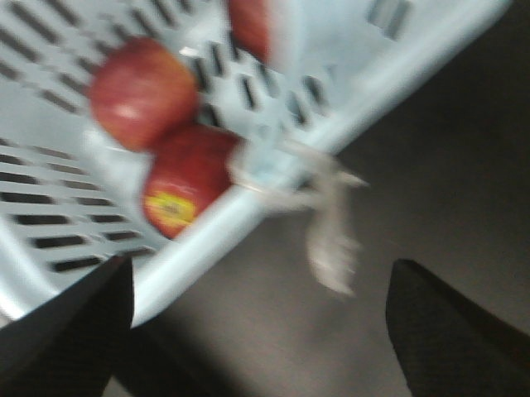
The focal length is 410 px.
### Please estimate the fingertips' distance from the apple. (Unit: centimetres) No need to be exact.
15

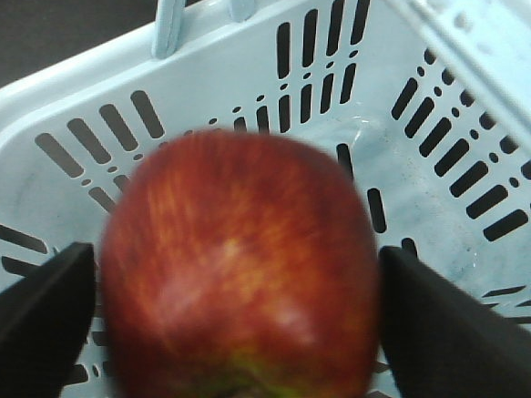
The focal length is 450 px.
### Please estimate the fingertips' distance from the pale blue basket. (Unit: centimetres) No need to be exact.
13

